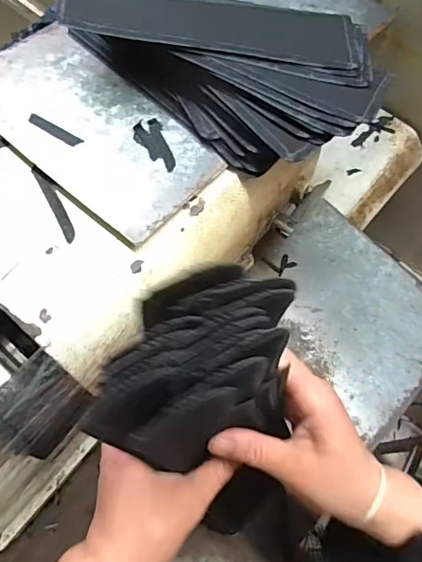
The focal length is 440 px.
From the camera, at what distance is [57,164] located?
1.208ft

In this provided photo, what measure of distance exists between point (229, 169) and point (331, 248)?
7.55 inches

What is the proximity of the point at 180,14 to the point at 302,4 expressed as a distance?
19.6 cm

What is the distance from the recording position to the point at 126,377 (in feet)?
0.64

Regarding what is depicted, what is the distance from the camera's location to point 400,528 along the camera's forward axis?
0.28 metres

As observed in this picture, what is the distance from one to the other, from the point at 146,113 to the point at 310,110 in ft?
0.49

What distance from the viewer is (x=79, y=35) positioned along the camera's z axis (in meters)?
0.43

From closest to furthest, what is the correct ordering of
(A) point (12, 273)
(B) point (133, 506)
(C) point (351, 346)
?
(B) point (133, 506), (A) point (12, 273), (C) point (351, 346)

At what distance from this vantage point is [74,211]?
13.98 inches

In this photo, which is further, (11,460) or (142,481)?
(11,460)

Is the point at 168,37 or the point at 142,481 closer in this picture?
the point at 142,481

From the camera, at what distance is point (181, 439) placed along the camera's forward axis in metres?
0.29

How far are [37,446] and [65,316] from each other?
0.303ft

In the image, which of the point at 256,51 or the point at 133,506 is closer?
the point at 133,506

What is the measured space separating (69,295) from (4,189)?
115mm

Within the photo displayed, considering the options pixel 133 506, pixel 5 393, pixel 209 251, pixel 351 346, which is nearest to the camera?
pixel 133 506

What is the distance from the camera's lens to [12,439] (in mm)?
302

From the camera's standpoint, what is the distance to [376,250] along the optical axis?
1.673ft

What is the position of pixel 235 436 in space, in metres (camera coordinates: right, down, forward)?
(0.015, 0.096, 0.281)

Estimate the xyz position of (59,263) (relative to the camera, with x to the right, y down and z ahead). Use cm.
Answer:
(-11.7, -1.4, 33.9)

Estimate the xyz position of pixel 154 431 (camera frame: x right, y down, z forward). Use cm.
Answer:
(-2.5, 6.6, 20.0)

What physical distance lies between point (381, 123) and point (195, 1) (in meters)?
0.31

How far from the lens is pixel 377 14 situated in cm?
48.4
